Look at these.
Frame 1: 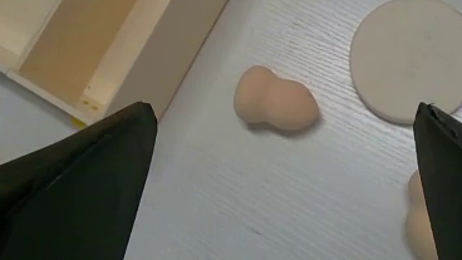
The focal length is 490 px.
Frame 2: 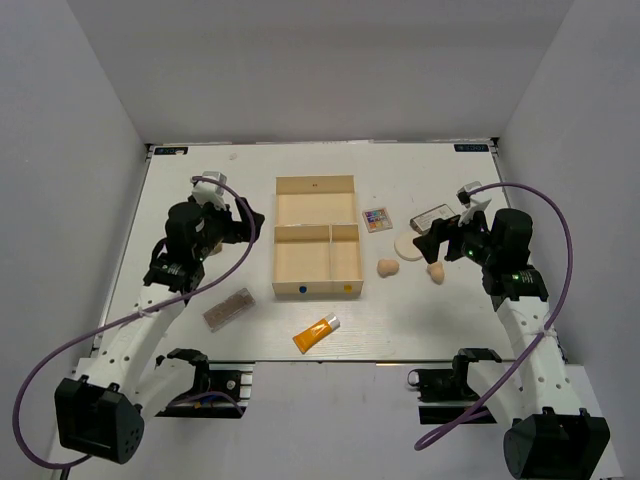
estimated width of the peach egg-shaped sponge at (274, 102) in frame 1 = 3 cm
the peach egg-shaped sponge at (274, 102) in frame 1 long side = 6 cm
